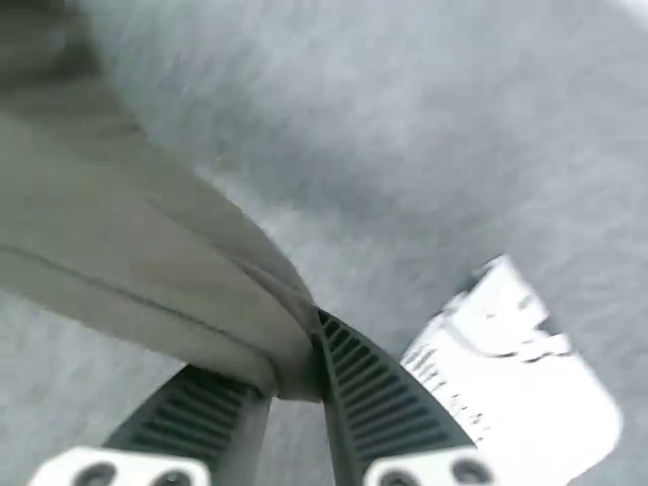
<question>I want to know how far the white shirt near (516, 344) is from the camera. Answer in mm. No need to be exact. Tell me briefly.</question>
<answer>The white shirt near (516, 344) sits about 332 mm away.</answer>
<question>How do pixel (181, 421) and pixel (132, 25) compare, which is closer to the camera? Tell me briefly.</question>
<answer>That's pixel (181, 421).</answer>
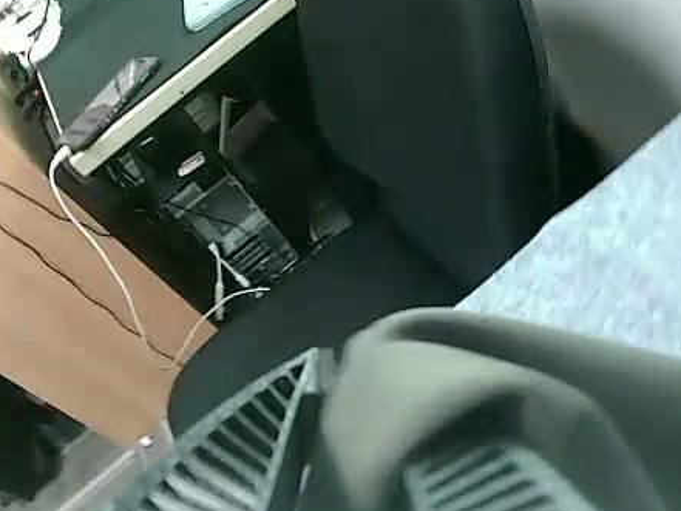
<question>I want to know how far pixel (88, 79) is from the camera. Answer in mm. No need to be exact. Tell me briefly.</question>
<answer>Pixel (88, 79) sits about 1045 mm away.</answer>
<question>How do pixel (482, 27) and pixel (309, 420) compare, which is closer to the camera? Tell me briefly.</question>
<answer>That's pixel (309, 420).</answer>
